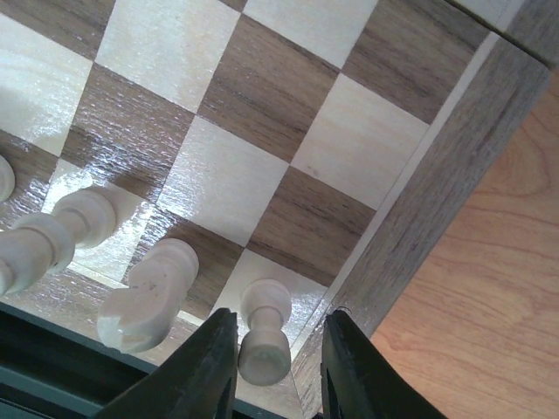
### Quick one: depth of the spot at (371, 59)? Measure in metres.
0.094 metres from the camera.

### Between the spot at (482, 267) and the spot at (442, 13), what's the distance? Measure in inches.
I'd say 3.9 inches.

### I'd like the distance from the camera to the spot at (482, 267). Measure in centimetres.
14.0 centimetres or so.

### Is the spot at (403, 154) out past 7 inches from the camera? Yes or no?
No

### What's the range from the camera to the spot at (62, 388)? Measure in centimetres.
About 15.4 centimetres from the camera.

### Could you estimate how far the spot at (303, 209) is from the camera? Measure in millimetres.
About 106 millimetres.

